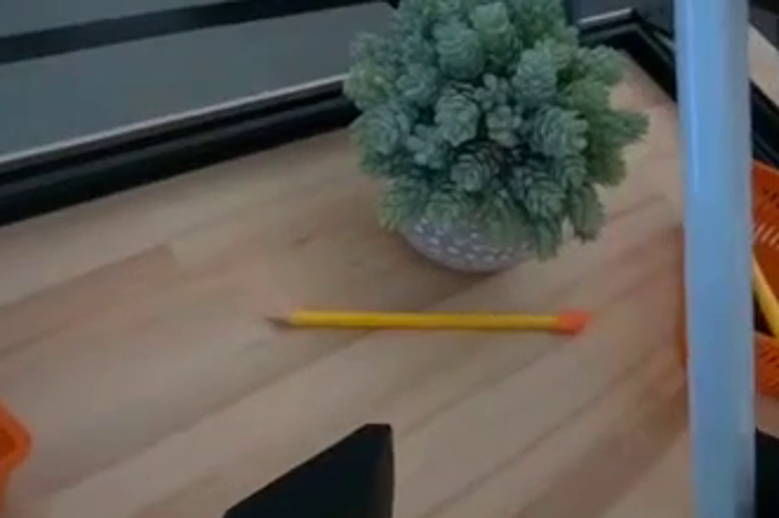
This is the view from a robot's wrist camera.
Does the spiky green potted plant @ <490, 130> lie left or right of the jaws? Left
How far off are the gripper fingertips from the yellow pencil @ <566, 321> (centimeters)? 33.5 centimeters
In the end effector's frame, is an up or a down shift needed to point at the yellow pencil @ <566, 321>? Down
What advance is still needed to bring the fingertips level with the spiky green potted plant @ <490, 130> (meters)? 0.256 meters
